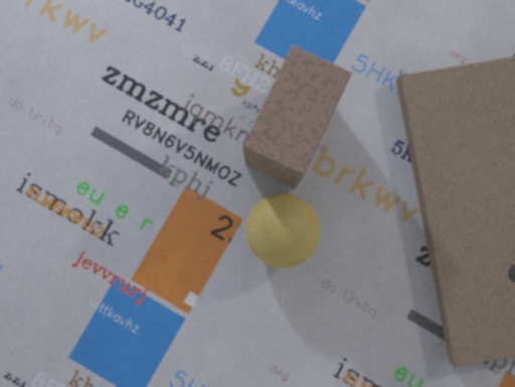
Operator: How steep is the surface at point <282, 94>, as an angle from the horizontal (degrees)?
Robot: 0°.
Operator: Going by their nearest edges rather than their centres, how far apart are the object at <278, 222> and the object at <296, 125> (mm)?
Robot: 6 mm.
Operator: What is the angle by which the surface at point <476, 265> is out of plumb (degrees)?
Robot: 90°.
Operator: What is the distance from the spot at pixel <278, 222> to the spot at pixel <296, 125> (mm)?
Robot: 58 mm.
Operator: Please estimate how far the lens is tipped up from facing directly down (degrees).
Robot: 4°.
